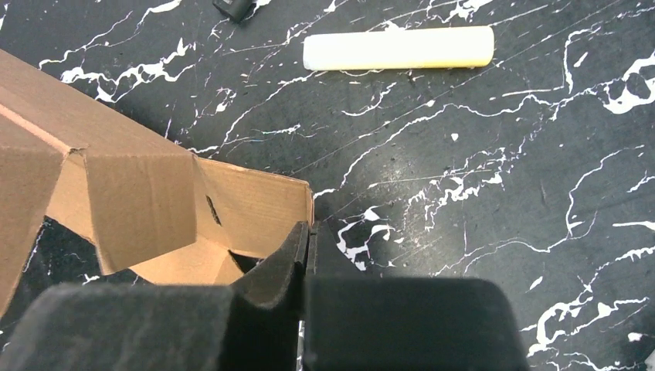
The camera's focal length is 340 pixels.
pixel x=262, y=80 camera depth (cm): 23.8
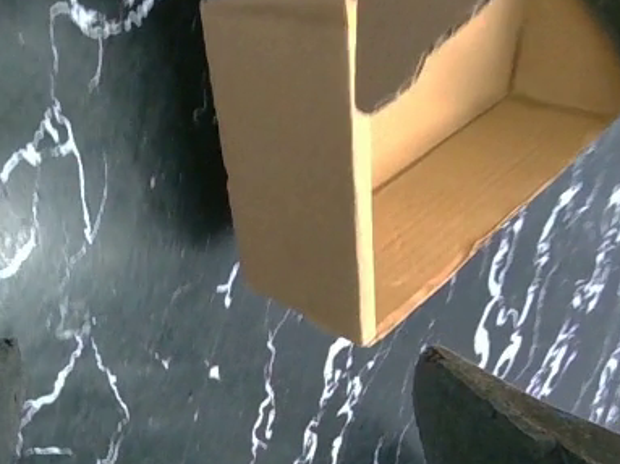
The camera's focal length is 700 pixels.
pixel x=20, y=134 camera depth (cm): 17.7
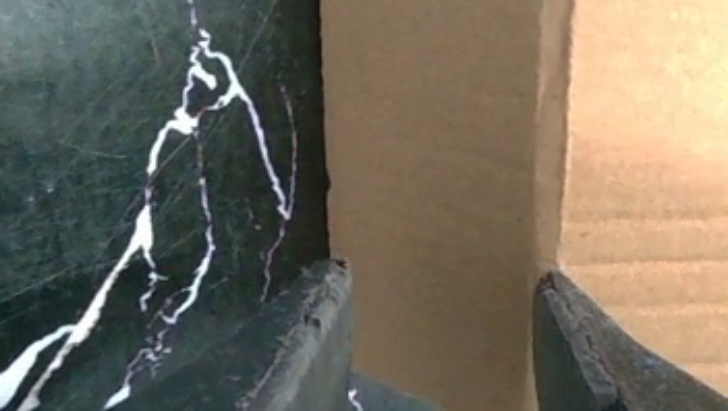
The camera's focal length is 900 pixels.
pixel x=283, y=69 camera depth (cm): 16.8
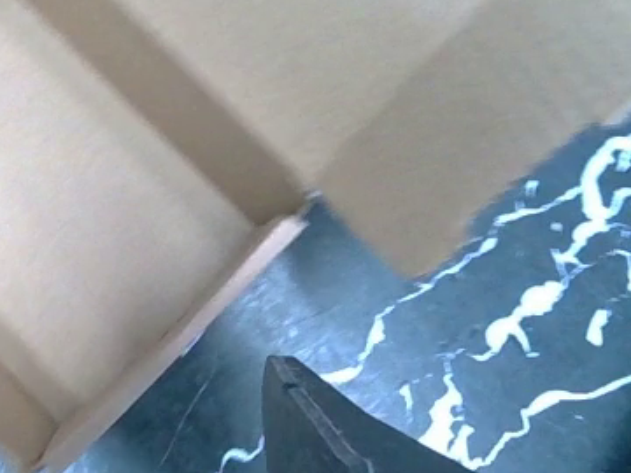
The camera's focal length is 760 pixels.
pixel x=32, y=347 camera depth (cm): 22.7
